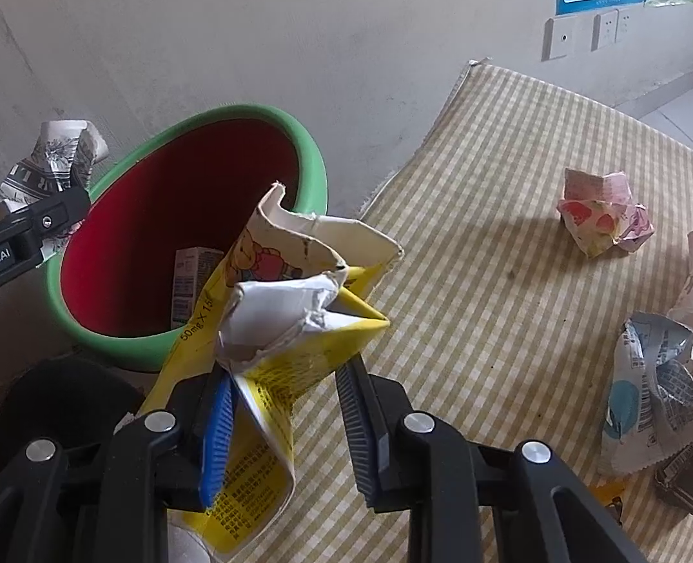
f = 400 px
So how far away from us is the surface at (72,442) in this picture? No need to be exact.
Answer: 16 centimetres
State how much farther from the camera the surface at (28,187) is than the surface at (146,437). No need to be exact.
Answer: 9 centimetres
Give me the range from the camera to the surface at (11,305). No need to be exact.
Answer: 53 centimetres
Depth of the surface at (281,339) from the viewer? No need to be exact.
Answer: 9 centimetres
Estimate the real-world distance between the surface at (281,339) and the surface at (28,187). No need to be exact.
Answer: 18 centimetres
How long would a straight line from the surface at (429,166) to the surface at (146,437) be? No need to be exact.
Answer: 28 centimetres
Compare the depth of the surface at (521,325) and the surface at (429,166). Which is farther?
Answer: the surface at (429,166)
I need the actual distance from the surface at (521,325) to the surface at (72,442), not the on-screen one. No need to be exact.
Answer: 26 centimetres
